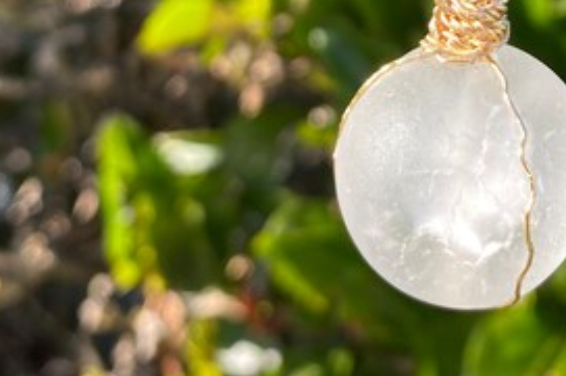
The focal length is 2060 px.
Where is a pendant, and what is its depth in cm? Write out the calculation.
Location: (467, 175)
Opposite edges: (406, 57), (525, 293)
Size in the image = √((525 − 406)² + (293 − 57)²) = 264 px
True size ≈ 2.0 cm
Depth = focal length × true size / size in the image = 2060 × 2.0 / 264 = 15.6 cm
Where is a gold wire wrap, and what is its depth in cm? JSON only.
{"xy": [467, 7], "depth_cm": 15.4}
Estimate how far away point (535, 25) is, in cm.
19.9
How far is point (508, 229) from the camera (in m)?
0.157
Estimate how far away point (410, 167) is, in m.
0.157
